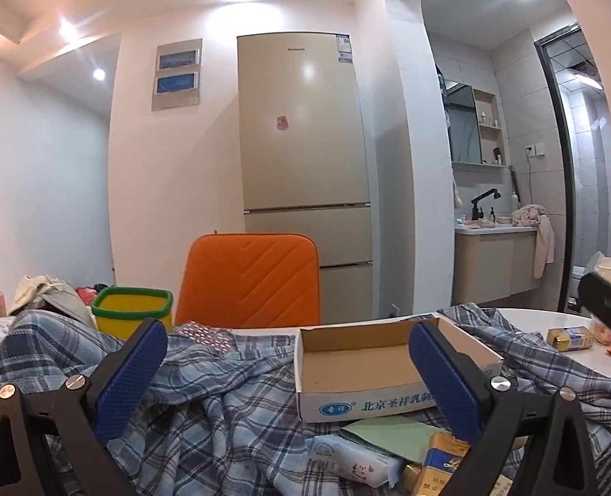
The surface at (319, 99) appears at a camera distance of 1.1 m.
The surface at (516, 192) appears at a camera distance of 1.8 m.
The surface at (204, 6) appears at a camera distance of 1.4 m.
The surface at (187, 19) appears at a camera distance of 1.4 m.
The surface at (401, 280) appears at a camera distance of 1.5 m.
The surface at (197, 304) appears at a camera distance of 0.7 m.
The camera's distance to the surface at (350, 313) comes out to 1.2 m.
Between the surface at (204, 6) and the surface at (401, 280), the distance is 2.2 m.
